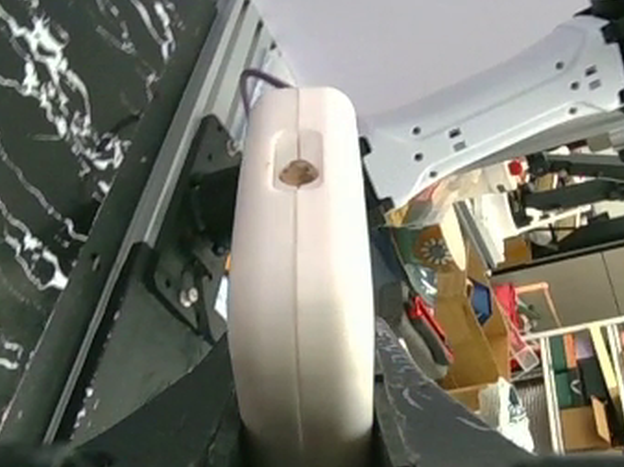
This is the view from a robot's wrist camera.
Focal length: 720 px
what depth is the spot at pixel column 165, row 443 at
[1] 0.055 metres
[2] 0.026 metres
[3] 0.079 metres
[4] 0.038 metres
[3]
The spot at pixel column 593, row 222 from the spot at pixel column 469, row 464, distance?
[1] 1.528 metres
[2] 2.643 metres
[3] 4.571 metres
[3]
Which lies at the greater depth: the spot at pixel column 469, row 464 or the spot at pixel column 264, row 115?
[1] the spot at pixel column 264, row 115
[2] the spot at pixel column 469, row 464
[1]
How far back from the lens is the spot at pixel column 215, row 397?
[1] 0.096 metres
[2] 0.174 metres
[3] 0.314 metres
[1]
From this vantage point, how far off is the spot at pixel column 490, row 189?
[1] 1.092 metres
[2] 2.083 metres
[1]
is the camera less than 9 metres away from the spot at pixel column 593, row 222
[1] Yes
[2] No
[1]
